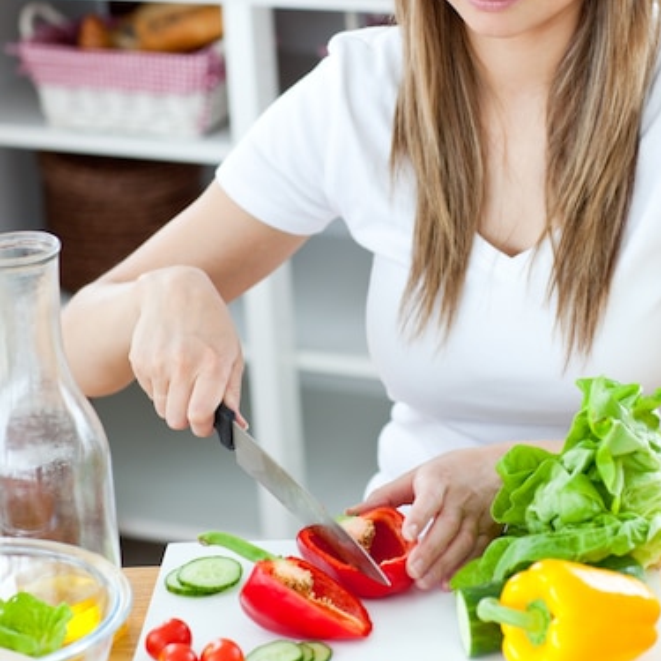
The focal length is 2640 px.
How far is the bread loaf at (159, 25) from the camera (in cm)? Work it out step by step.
Edges: (78, 28), (222, 28)
True size ~ 16.0 cm
Size in the image = 222 - 78 = 144 px
Distance from the camera = focal length * true size / size in the image = 2640 * 16.0 / 144 = 293.3 cm
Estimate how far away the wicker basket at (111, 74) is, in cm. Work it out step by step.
Edges: (9, 50), (226, 100)
True size ~ 24.5 cm
Size in the image = sqrt((226 - 9)**2 + (100 - 50)**2) = 223 px
Distance from the camera = focal length * true size / size in the image = 2640 * 24.5 / 223 = 290.0 cm
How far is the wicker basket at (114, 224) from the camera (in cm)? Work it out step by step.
Edges: (42, 187), (203, 187)
True size ~ 18.8 cm
Size in the image = 203 - 42 = 161 px
Distance from the camera = focal length * true size / size in the image = 2640 * 18.8 / 161 = 308.3 cm
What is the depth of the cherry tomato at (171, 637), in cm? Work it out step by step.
Edges: (144, 647), (190, 628)
True size ~ 2.9 cm
Size in the image = sqrt((190 - 144)**2 + (647 - 628)**2) = 50 px
Distance from the camera = focal length * true size / size in the image = 2640 * 2.9 / 50 = 153.1 cm
